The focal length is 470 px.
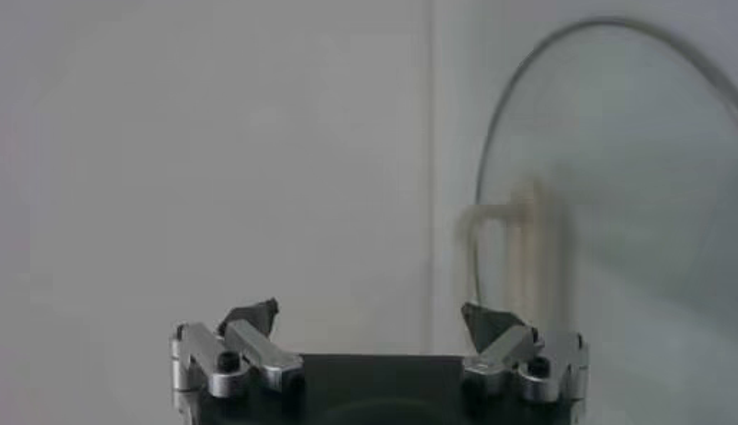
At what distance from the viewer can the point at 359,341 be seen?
602 millimetres

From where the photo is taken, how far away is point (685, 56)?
192 mm

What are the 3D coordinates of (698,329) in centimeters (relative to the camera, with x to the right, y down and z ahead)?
(13.5, 4.8, 19.8)

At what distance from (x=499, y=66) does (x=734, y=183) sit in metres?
0.21

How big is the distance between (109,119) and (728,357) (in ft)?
1.86

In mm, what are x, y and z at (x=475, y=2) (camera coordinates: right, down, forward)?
(92, -181, 402)

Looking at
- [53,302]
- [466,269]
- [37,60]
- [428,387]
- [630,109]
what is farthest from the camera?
[53,302]

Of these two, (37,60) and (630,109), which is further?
(37,60)

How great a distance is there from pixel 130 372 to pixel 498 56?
0.55 m

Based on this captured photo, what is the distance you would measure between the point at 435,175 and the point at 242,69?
25.3 cm

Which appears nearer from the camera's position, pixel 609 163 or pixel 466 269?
pixel 609 163

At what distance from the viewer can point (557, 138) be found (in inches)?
11.37

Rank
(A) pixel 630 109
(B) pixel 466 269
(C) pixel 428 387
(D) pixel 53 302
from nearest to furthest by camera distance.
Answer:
(C) pixel 428 387, (A) pixel 630 109, (B) pixel 466 269, (D) pixel 53 302

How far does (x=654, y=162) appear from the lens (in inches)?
8.39

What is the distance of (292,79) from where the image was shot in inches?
20.98

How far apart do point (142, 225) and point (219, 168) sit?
114 millimetres

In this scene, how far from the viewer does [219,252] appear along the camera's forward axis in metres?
0.56

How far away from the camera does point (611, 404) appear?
10.06 inches

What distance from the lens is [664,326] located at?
21.5 cm

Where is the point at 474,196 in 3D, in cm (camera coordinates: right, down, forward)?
(9.5, -1.5, 43.2)

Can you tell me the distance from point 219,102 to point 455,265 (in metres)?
0.32

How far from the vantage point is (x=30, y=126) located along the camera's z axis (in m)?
0.51

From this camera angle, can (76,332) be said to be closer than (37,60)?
No
